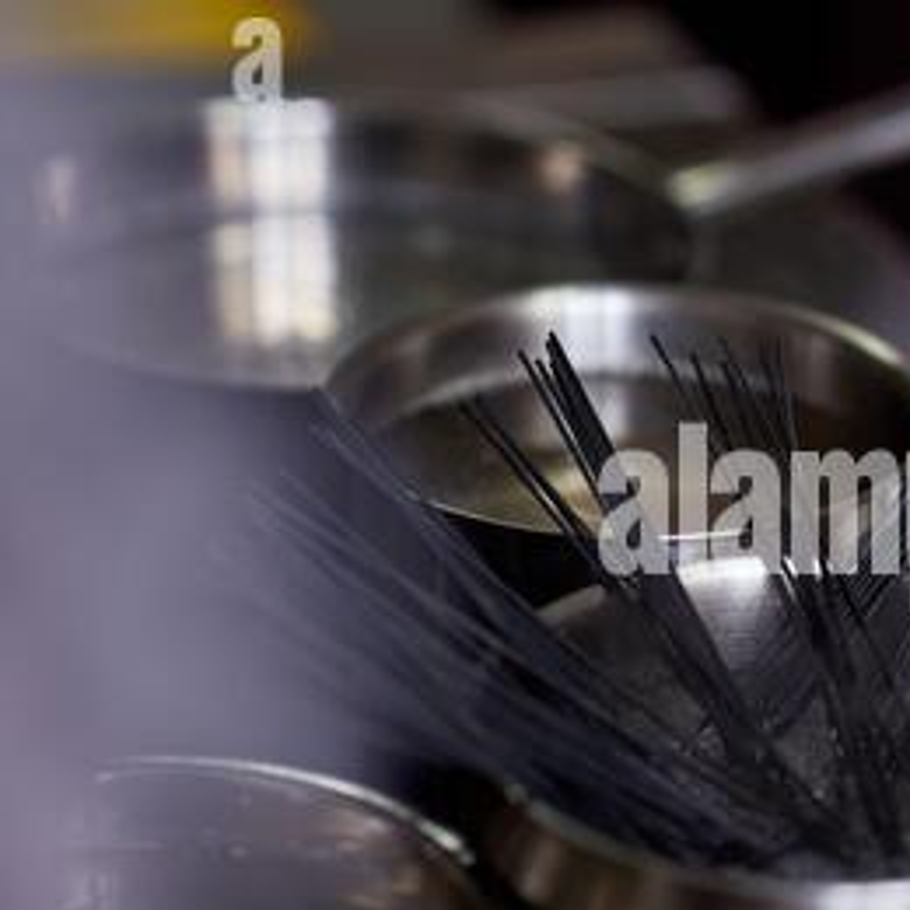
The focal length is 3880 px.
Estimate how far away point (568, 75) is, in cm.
175.5
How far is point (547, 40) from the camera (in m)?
1.80
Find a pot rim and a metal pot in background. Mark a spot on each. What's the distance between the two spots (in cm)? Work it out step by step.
Pot rim: pixel (603, 288), depth ≈ 120.6 cm
Metal pot in background: pixel (439, 208), depth ≈ 147.3 cm
Offset across the image ≈ 9.0 cm
Depth offset = 147.3 - 120.6 = 26.7 cm
Straight-line distance = √(offset across the image² + depth offset²) = √(9.0² + 26.7²) = 28.2 cm
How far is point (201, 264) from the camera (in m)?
1.41
